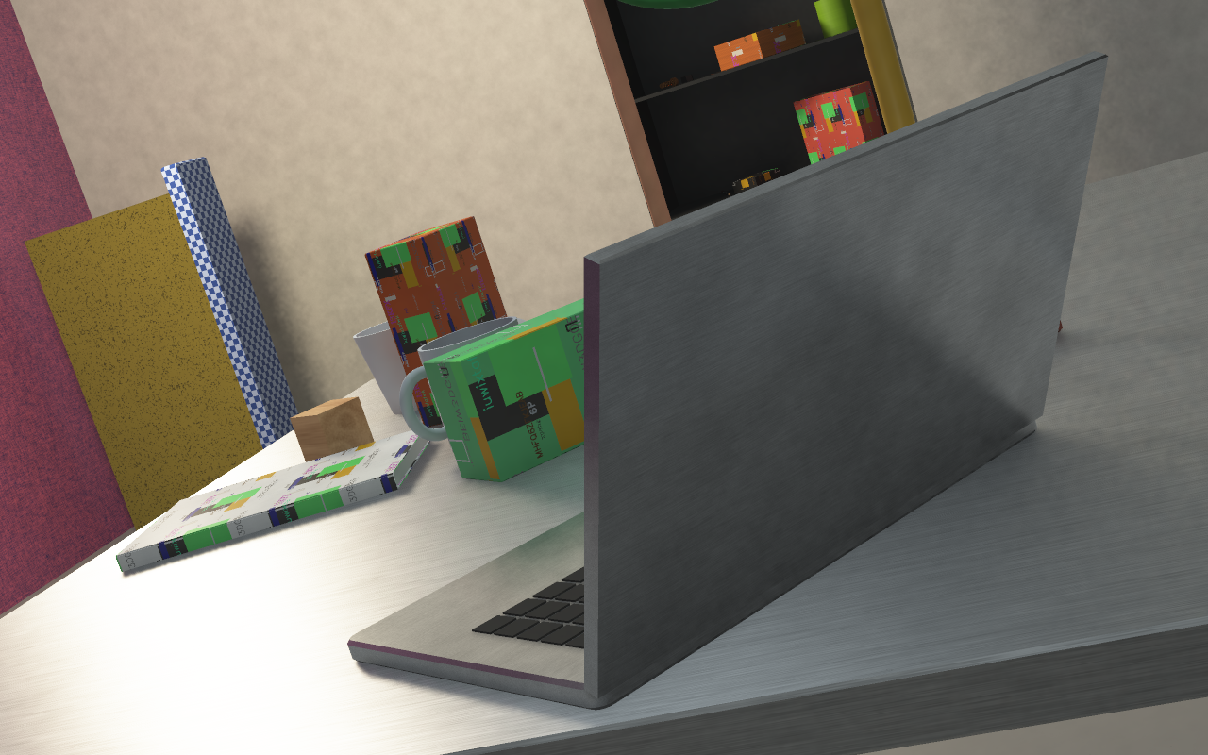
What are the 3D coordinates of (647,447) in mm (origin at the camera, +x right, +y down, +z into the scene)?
(16, 26, 564)

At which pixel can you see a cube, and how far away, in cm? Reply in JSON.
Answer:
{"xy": [331, 427], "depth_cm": 134.0}

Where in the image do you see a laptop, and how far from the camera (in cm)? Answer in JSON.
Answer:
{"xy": [781, 393], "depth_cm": 61.2}

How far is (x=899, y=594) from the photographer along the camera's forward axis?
633 mm

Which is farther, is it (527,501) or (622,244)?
(527,501)

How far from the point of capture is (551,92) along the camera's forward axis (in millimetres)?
4694

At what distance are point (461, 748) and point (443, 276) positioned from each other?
0.761 metres

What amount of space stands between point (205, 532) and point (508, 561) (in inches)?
16.85

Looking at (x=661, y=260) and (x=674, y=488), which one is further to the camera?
(x=674, y=488)

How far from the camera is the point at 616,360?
0.532 m

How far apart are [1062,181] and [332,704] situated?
42.4cm

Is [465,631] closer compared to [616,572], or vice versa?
[616,572]

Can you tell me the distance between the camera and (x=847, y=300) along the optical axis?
61.9 centimetres

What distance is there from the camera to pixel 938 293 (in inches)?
26.32

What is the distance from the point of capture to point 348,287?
5001 millimetres

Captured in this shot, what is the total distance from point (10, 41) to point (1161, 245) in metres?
4.597

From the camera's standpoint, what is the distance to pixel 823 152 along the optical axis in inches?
132.61

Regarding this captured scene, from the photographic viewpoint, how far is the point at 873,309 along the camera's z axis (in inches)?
25.04

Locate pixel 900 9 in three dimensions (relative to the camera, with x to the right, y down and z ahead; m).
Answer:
(0.865, -1.072, 4.411)
